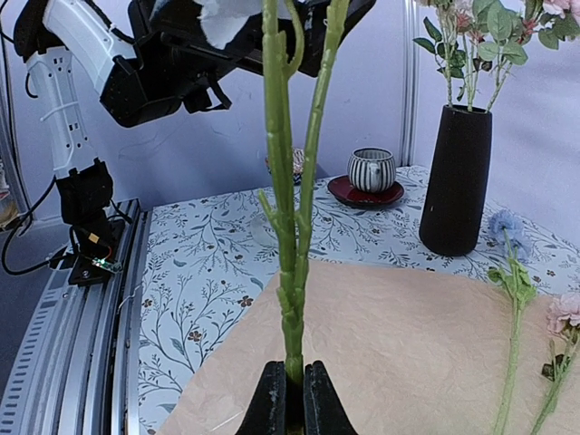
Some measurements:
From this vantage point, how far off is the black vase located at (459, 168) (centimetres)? around 36.3 cm
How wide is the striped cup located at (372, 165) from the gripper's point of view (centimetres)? around 9.5 cm
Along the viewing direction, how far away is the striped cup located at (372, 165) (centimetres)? around 56.7 cm
